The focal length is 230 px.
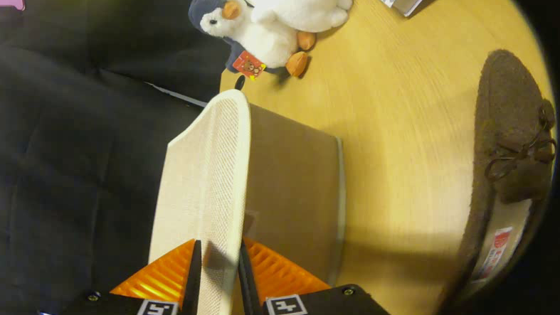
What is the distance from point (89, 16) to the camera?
17.06 inches

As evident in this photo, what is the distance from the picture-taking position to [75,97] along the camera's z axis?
26.45 inches

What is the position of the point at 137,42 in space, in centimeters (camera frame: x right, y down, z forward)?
(-47.8, -47.7, 61.8)

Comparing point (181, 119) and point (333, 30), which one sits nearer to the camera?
point (333, 30)

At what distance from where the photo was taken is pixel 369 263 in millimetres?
222

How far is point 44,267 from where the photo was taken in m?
0.445

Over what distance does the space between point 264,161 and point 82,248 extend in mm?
916

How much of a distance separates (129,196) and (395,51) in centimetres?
97.7

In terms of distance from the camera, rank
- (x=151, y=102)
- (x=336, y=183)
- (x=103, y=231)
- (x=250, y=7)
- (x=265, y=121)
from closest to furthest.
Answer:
1. (x=265, y=121)
2. (x=336, y=183)
3. (x=250, y=7)
4. (x=103, y=231)
5. (x=151, y=102)

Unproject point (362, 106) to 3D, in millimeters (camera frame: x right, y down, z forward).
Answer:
(112, -73, 289)

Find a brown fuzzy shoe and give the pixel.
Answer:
(509, 121)

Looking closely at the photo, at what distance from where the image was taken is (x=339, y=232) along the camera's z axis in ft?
0.864

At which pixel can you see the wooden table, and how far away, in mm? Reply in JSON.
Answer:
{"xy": [395, 93], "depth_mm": 249}

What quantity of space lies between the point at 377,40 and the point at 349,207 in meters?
0.259

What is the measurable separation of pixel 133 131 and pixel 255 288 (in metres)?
0.972

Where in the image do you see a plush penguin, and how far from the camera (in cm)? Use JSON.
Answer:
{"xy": [246, 33], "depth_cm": 33.9}

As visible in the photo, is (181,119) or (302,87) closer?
(302,87)

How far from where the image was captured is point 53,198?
561mm

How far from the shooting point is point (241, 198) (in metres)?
0.138

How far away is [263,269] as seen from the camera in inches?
4.25

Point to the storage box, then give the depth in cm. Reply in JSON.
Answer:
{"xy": [303, 193], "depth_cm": 22.5}
